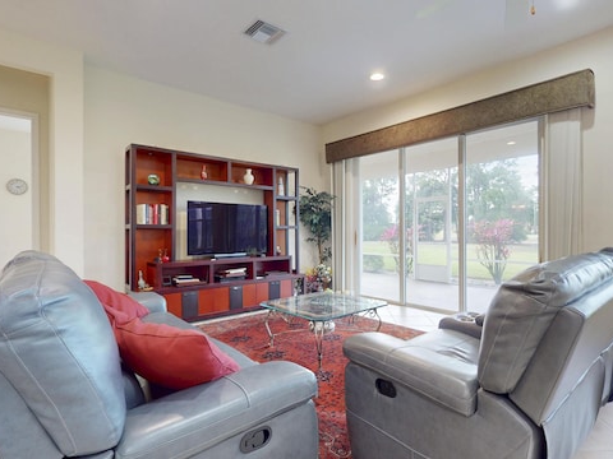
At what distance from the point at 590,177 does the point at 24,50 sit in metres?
5.25

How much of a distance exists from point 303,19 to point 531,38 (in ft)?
6.94

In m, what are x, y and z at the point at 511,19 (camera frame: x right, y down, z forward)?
(1.66, -1.69, 2.65)

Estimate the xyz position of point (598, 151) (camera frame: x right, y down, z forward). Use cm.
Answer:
(265, -71, 292)

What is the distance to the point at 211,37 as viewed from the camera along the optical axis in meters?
3.23

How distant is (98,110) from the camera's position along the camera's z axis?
12.9ft

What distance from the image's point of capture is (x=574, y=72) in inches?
118

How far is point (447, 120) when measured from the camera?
3.96 m

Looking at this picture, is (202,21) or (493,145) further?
(493,145)

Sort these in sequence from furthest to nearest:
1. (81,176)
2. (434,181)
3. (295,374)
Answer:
1. (434,181)
2. (81,176)
3. (295,374)

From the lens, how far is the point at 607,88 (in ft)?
9.34

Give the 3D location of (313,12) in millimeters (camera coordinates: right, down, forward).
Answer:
(68, -1768, 2795)

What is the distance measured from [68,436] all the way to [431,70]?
4.14 metres

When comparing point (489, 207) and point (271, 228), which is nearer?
point (489, 207)

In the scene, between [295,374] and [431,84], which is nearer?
[295,374]

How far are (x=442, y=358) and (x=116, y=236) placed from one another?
3815 mm

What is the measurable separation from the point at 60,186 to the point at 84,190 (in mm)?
500

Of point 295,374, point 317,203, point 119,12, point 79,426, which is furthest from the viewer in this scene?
point 317,203

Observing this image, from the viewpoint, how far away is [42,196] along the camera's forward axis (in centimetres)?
383

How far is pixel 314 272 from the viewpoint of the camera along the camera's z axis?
5.27 metres

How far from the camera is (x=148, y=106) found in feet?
14.0

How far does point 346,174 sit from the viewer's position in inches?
213

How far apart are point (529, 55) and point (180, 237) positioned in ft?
14.3
